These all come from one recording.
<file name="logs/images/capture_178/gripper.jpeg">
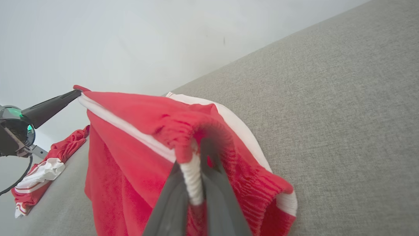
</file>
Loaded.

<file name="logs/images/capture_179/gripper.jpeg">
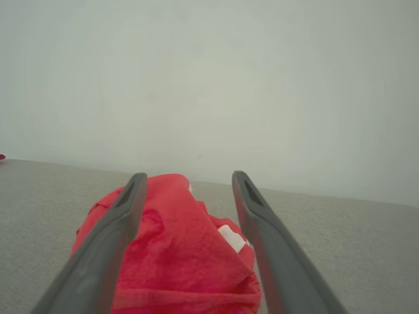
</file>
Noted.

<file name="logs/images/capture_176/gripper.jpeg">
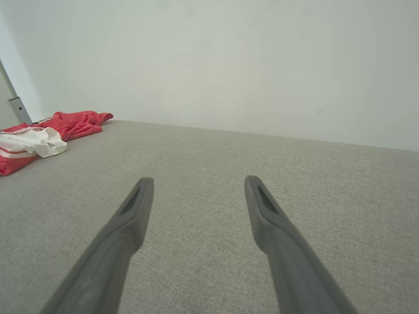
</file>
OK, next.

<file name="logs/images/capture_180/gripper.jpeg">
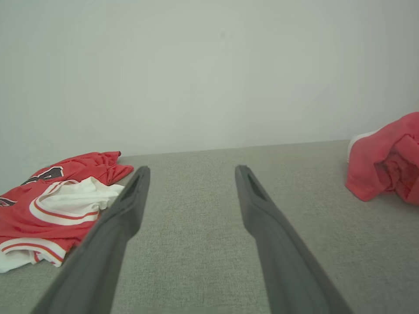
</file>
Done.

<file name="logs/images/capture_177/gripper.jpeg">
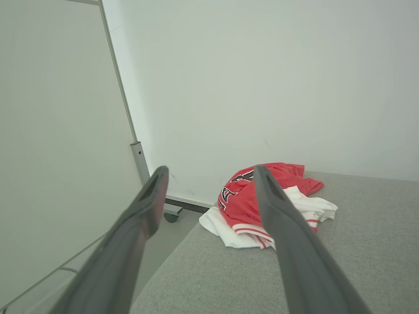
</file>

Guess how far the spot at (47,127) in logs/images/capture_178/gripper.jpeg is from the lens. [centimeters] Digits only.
95.8
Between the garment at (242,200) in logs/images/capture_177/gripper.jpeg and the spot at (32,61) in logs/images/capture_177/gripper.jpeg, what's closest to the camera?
garment at (242,200) in logs/images/capture_177/gripper.jpeg
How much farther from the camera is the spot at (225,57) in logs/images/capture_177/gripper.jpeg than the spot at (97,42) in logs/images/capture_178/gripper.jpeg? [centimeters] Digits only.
11.4
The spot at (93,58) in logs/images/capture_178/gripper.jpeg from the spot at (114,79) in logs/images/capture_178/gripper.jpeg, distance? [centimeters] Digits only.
8.7
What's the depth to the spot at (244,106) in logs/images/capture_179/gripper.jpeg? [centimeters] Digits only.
50.5
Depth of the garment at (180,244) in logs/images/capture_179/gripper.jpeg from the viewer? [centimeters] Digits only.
15.3
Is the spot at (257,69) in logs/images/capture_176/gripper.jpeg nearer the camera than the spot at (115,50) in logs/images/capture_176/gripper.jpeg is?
yes
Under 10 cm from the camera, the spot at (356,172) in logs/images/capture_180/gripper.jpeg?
no
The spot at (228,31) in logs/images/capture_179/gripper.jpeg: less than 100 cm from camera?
yes
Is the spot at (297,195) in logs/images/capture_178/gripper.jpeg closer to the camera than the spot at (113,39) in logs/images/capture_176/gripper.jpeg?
yes
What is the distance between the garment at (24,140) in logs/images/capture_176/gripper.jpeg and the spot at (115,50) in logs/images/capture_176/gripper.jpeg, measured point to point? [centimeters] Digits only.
42.0
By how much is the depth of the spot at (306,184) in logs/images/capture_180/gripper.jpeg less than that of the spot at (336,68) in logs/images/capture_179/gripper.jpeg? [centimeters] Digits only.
11.0
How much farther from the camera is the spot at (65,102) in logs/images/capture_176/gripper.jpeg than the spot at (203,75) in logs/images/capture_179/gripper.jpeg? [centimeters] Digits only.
41.9
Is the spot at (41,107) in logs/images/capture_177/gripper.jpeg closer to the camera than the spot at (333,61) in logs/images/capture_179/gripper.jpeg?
no
